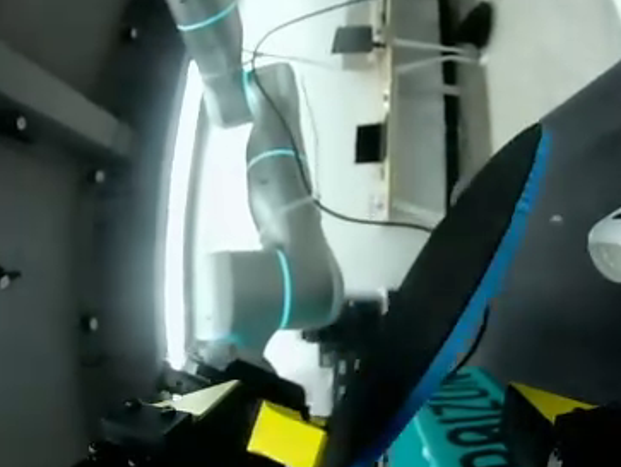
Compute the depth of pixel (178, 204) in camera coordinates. 2.99 m.
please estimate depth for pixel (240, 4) 3.41 m.
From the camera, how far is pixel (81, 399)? 2.41 m.
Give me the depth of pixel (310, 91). 3.24 m.
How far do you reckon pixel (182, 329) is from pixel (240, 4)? 3.39 m.
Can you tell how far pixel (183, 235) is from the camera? 3.11 m.
